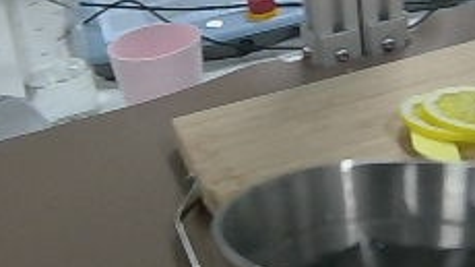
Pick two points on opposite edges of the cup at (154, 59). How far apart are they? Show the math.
Actual size ≈ 7.4 cm
Edge pixels: (114, 73), (202, 44)
Apparent size = √((202 - 114)² + (73 - 44)²) = 93 px
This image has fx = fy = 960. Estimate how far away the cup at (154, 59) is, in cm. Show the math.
Distance = focal length · actual size / apparent size = 960 · 7.4 / 93 = 76.4 cm
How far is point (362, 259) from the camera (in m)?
0.208
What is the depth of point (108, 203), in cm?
51.5
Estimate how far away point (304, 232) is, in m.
0.208
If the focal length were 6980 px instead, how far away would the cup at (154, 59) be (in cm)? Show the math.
Distance = focal length · actual size / apparent size = 6980 · 7.4 / 93 = 555.4 cm
